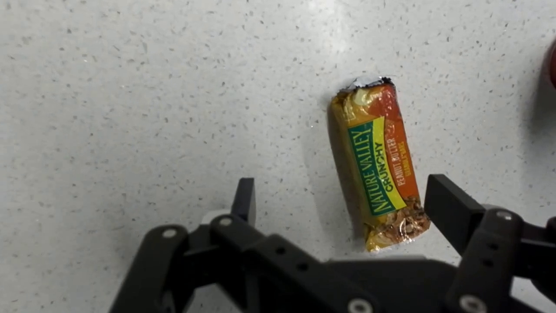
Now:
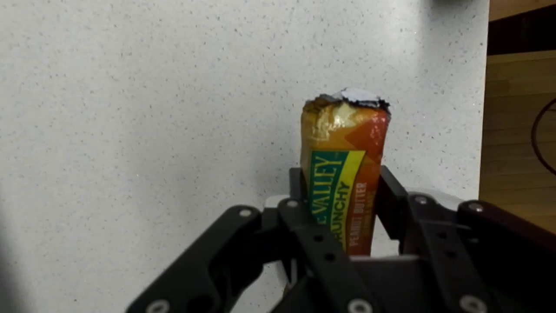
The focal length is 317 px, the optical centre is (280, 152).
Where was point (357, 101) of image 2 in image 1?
moved
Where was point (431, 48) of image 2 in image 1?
[534, 162]
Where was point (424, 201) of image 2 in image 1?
on the gripper
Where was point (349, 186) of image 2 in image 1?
moved
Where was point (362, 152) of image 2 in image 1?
moved
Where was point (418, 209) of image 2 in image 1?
on the gripper
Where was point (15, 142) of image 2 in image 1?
out of view
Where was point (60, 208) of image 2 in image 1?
out of view
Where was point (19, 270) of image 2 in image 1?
out of view
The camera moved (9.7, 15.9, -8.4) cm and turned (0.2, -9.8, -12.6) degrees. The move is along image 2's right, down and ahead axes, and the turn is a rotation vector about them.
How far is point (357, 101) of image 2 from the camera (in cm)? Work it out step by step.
Match in image 1: it moved, so can't triangulate
Depth by eye ≈ 13.7 cm
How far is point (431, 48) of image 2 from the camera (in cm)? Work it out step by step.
Match in image 1: (534, 162)
Lens distortion: small
Corrected for the turn = (534, 162) rotated by (-0.2, 9.8, 12.6) degrees = (627, 236)
Disparity in x = 627 - 431 = 196 px
Pixels from centre = 627 - 280 = 347 px
Depth = (focal length · move right - pixels from centre · move ahead) / disparity = (317 · 9.7 - 347 · (-8.4)) / 196 = (3074.9 - (-2914.8)) / 196 = 5989.7 / 196 = 30.6 cm
